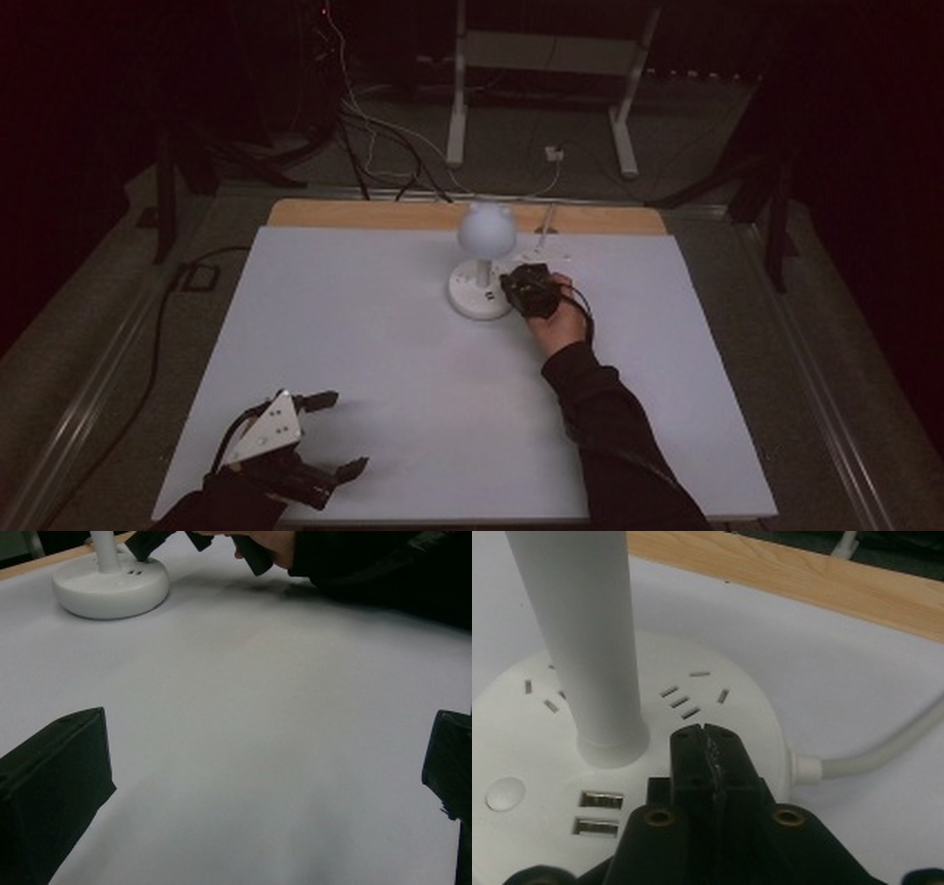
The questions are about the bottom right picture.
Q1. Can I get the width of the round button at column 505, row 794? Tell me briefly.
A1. Somewhere near 1.2 cm.

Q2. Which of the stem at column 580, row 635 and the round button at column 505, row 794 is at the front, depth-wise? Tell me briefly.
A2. Looks like the stem.

